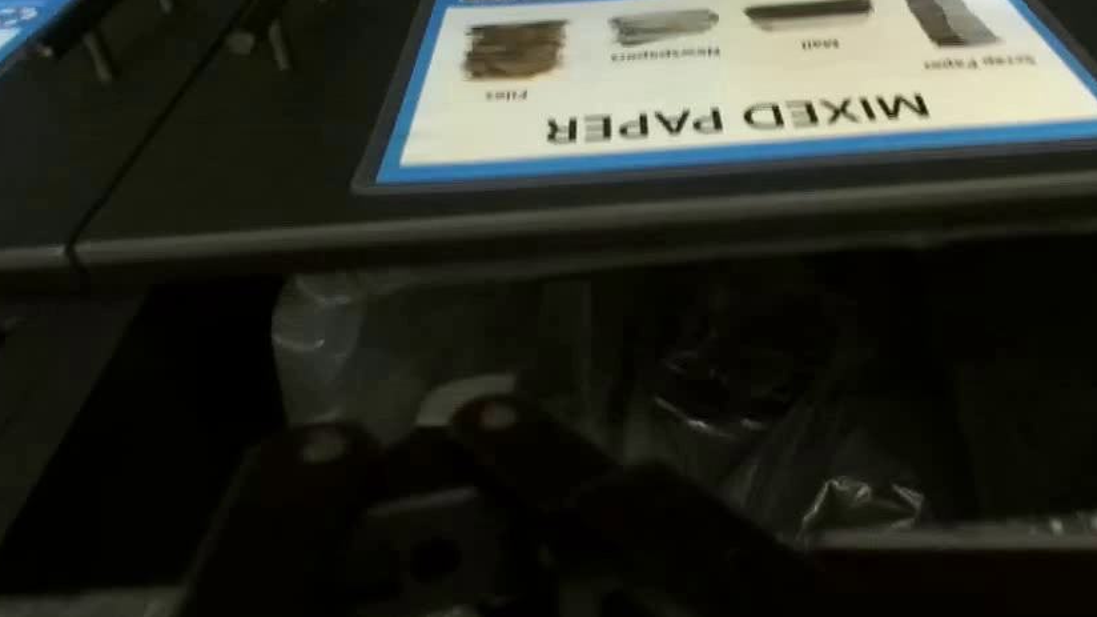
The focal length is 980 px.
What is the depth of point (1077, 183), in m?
0.340
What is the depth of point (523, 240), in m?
0.335
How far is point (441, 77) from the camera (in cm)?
41.5
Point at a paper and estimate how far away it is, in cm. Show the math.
Location: (710, 55)
Opposite edges: (403, 73), (1062, 35)
Size in pixels = sqrt((1062 - 403)^2 + (73 - 35)^2) = 660 px
Physical size: about 28.7 cm
Distance = focal length * physical size / size in pixels = 980 * 28.7 / 660 = 42.6 cm
